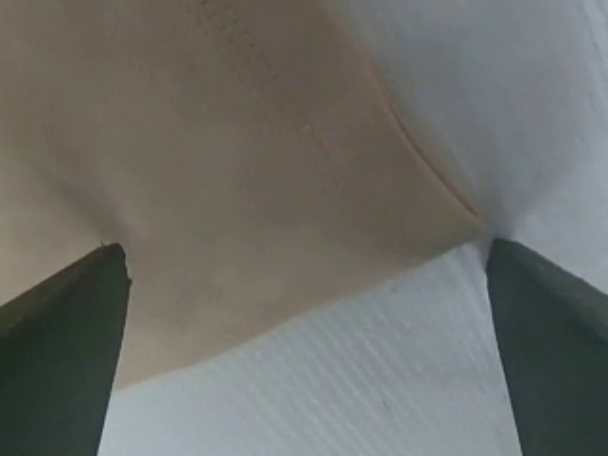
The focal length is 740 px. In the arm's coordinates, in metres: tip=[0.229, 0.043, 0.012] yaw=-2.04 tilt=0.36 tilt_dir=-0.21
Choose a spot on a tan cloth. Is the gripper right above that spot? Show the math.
Tan cloth: pixel (16, 21)
Going straight down, the gripper lands at: (307, 248)
Error right in the picture ~ -0.051 m
Error up in the picture ~ 0.048 m
Picture right, in the arm's axes = (cos(yaw), sin(yaw)) = (cos(-2.04), sin(-2.04)) = (-0.452, -0.892)
Picture up, in the arm's axes = (-sin(yaw), cos(yaw)) = (0.892, -0.452)
Move = error right * picture right + error up * picture up = -0.051 * (-0.452, -0.892) + 0.048 * (0.892, -0.452) = (0.066, 0.024) m
Target = tip + move = (0.229, 0.043) + (0.066, 0.024) = (0.295, 0.067) m
Length of the move = sqrt(0.066**2 + 0.024**2) = 0.070 m
Lined up (within 0.02 m)? 0.070 >= 0.02, so no
